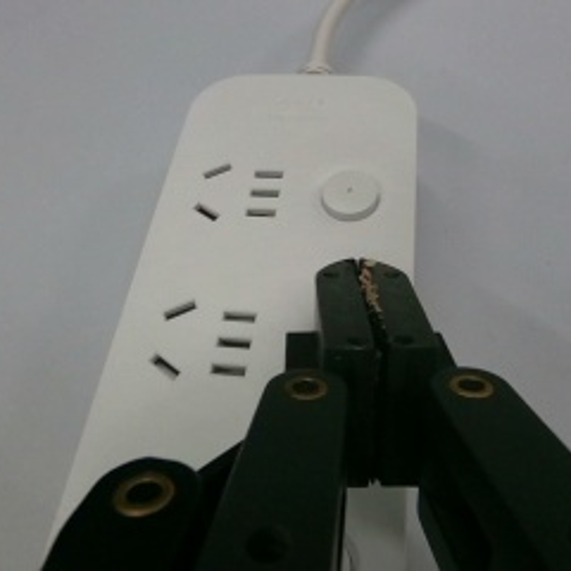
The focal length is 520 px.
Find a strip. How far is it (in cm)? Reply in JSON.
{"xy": [243, 251], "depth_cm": 12.5}
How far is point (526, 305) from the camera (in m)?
0.146
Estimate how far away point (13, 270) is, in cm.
16.7
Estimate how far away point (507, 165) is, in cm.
17.3
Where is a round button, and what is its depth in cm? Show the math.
Position in the image: (350, 193)
Edges: (322, 195), (379, 195)
Size in the image = 379 − 322 = 57 px
Actual size ≈ 1.4 cm
Distance = focal length × actual size ÷ size in the image = 520 × 1.4 ÷ 57 = 12.8 cm
